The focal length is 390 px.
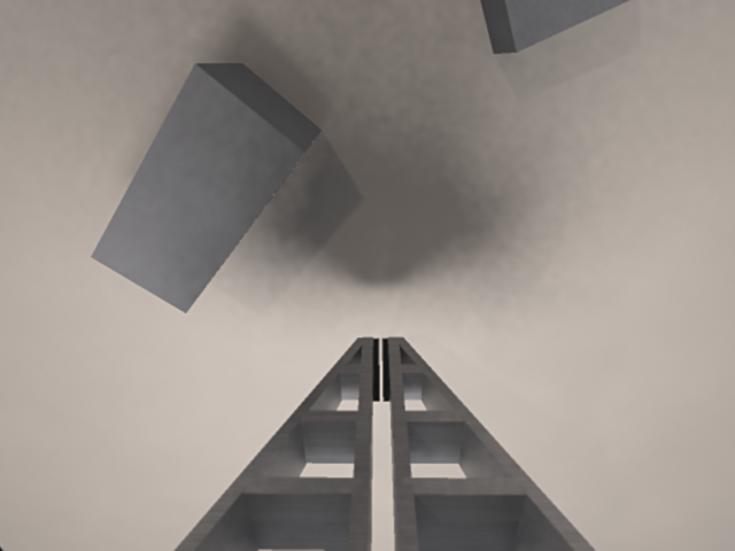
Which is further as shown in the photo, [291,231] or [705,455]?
[705,455]

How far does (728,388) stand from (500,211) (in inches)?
5.52

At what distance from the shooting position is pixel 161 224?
0.102 m

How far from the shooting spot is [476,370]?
17.0 centimetres

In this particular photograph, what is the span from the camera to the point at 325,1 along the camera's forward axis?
107mm

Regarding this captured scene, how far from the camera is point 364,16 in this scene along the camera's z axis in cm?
10.8

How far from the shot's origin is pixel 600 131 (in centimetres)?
12.2

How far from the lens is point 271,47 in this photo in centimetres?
11.2

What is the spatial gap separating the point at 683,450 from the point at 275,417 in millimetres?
202

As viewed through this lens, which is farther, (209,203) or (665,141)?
(665,141)

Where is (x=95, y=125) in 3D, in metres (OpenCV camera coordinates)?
(-0.086, -0.048, 0.123)

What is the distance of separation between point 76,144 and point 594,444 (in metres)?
0.251

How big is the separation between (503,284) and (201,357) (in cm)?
13.0

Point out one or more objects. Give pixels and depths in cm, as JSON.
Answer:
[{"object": "block", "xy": [203, 181], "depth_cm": 9.7}]

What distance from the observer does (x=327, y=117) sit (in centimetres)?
12.1

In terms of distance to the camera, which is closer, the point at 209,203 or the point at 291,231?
the point at 209,203

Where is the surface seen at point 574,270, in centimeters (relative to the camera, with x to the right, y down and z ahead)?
(7.7, -0.2, 14.5)

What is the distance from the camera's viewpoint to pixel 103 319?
160 mm
